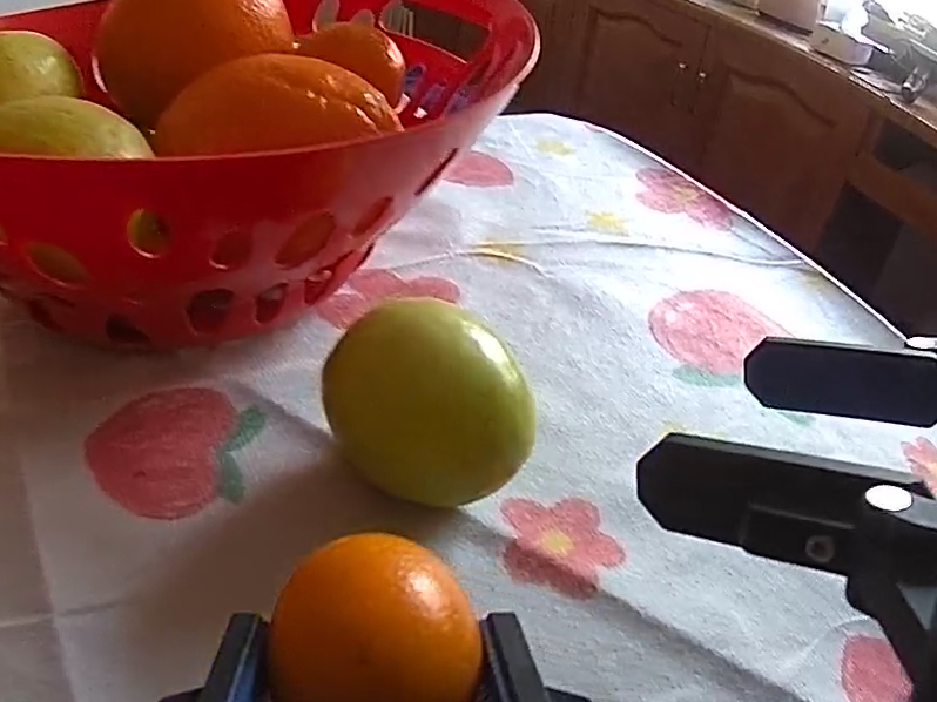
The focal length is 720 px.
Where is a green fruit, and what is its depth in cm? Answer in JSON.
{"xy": [427, 418], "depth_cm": 16.2}
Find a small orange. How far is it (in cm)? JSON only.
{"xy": [375, 649], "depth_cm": 10.0}
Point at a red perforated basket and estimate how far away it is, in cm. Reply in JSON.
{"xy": [199, 248], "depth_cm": 16.1}
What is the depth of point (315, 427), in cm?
21.1
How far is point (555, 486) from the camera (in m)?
0.203
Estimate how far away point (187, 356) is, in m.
0.228
